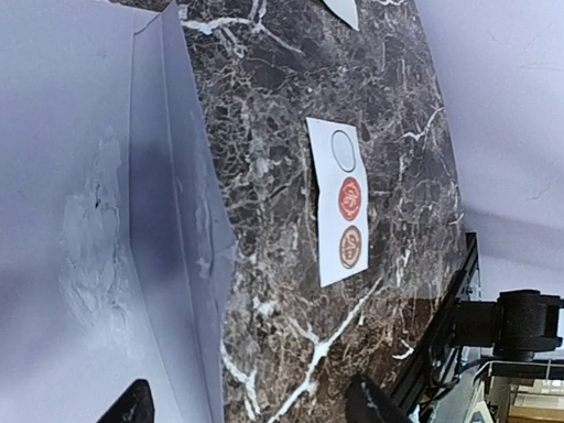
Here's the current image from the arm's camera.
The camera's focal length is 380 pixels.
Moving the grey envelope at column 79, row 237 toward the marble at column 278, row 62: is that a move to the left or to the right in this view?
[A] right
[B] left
A
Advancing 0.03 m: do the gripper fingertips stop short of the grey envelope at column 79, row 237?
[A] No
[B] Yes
B
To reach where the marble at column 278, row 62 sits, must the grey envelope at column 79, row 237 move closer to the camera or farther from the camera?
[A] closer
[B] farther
B
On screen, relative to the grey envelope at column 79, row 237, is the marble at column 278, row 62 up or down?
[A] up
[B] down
A
